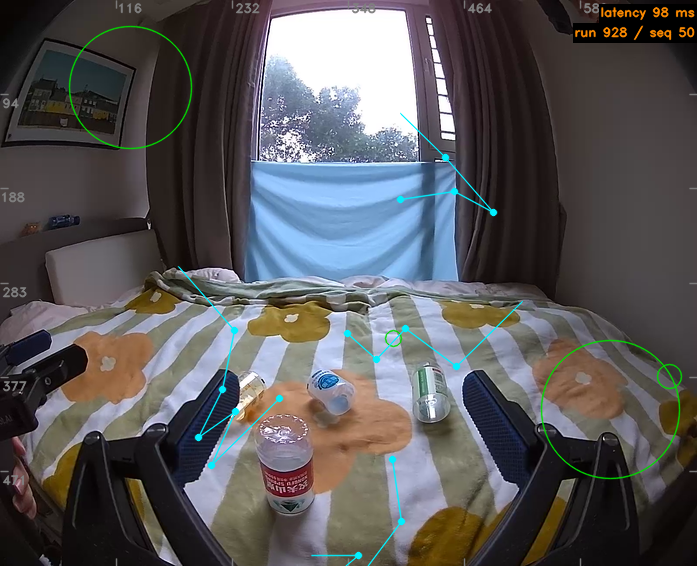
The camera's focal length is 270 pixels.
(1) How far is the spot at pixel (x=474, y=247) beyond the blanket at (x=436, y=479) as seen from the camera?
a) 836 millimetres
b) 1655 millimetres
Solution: a
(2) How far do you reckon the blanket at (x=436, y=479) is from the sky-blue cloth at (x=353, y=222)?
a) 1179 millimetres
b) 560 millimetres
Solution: a
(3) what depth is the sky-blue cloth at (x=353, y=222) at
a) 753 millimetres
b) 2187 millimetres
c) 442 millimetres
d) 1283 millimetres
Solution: d
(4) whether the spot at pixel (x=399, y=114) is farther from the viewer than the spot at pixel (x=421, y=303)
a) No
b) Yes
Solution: b
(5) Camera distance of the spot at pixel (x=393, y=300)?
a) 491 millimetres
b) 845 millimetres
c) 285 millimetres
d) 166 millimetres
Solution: b
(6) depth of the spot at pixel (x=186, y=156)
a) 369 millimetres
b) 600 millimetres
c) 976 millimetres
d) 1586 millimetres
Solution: c
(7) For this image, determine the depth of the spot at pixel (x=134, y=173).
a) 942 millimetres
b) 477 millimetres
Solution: a
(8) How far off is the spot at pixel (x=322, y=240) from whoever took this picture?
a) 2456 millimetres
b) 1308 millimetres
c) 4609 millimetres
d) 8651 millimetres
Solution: b
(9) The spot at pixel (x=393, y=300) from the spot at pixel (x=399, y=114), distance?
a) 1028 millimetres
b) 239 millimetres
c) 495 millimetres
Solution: a
